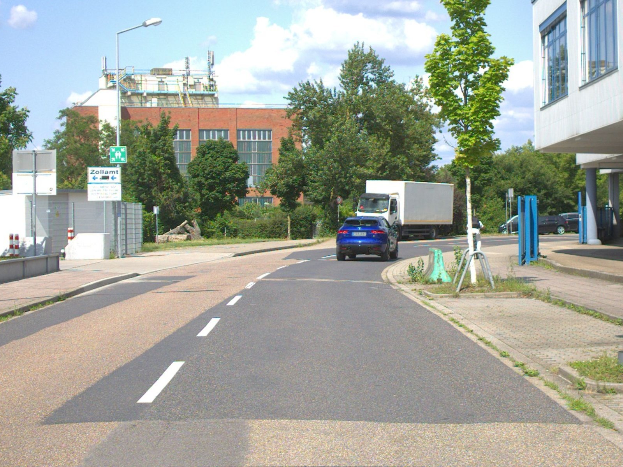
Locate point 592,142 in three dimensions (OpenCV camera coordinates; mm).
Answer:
(9889, -3188, 46937)

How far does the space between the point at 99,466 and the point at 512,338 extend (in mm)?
9860

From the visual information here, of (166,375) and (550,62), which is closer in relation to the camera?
(166,375)

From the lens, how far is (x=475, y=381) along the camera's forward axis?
12.1 meters

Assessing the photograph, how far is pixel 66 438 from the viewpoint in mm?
8803

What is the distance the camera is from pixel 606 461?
8178 mm

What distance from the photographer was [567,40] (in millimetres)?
51807

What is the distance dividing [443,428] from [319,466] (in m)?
1.85

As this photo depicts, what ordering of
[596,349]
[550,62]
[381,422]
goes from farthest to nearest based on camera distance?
[550,62] → [596,349] → [381,422]

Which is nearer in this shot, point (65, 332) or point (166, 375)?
point (166, 375)

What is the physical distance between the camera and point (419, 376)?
41.2 feet

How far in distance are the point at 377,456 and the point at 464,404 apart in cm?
245

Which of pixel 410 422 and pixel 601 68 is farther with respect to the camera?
pixel 601 68

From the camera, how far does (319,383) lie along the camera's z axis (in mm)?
11749

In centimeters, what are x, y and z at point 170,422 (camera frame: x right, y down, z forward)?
(-99, 131, 936)

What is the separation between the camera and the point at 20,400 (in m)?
10.8

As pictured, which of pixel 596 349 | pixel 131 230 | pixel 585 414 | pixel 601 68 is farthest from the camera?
pixel 131 230

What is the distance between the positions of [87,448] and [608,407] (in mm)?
4359

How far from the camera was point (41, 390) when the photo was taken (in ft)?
37.1

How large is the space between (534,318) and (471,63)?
24.3 ft

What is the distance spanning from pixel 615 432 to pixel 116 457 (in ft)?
12.0

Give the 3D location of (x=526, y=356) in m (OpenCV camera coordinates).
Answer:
(2.35, 1.33, 14.58)

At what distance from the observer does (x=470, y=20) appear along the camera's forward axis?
26.2 meters
